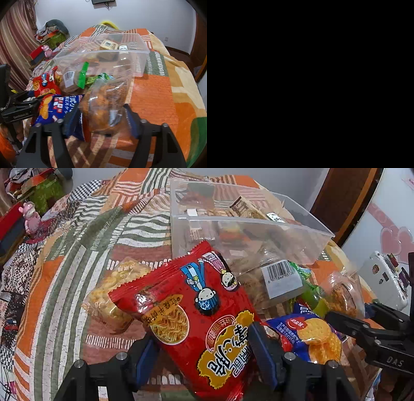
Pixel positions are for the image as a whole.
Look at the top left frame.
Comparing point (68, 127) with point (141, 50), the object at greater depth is point (141, 50).
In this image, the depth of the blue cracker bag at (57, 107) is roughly 0.112 m.
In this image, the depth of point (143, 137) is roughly 0.051 m.
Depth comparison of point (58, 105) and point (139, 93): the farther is point (139, 93).
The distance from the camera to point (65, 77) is 0.157 m.
